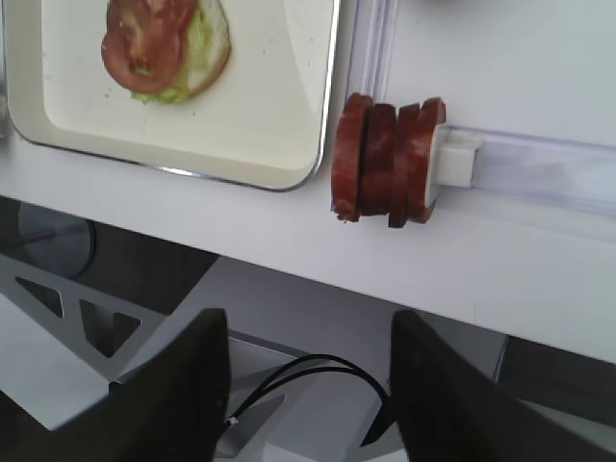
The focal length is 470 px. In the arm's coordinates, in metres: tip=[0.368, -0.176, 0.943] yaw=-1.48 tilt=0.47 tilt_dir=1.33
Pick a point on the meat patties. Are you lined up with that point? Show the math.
Meat patties: at (389, 160)
Where the gripper would land: (438, 211)
Gap right in the image ≈ -0.015 m
Gap up in the image ≈ 0.034 m
Image right, in the arm's axes = (cos(yaw), sin(yaw)) = (cos(-1.48), sin(-1.48)) = (0.091, -0.996)
Image up, in the arm's axes = (-sin(yaw), cos(yaw)) = (0.996, 0.091)
Move = gap right × image right + gap up × image up = -0.015 × (0.091, -0.996) + 0.034 × (0.996, 0.091) = (0.032, 0.018) m
Goal = tip + move = (0.368, -0.176) + (0.032, 0.018) = (0.400, -0.158) m
Distance to move = √(0.032² + 0.018²) = 0.037 m
Lined up (within 0.02 m)? 0.037 ≥ 0.02, so no
